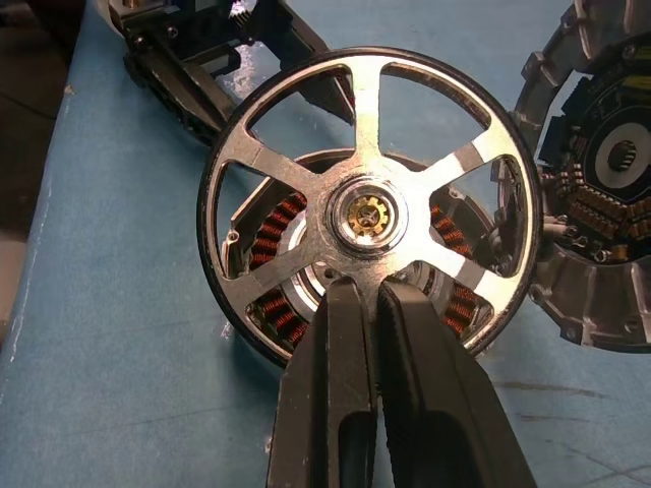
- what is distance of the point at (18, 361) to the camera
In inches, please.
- around 5.1 in
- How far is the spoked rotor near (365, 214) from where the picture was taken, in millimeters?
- around 96 mm
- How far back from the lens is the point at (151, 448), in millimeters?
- around 119 mm
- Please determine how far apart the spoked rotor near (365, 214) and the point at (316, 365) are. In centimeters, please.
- around 4.1 cm
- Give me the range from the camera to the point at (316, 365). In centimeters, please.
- around 6.8 cm
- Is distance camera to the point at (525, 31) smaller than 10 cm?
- no
